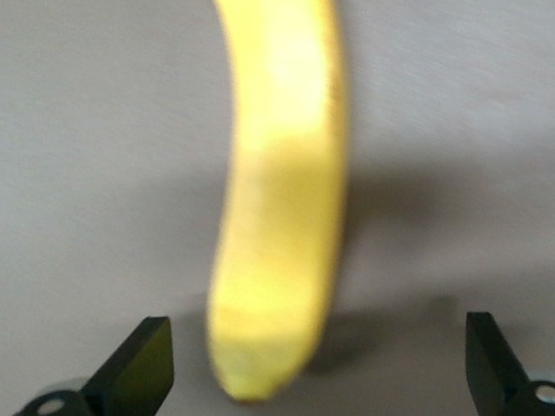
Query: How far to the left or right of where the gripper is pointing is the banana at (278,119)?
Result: 0.011 meters to the left
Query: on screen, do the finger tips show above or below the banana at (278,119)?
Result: below
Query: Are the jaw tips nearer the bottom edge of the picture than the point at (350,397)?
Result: no
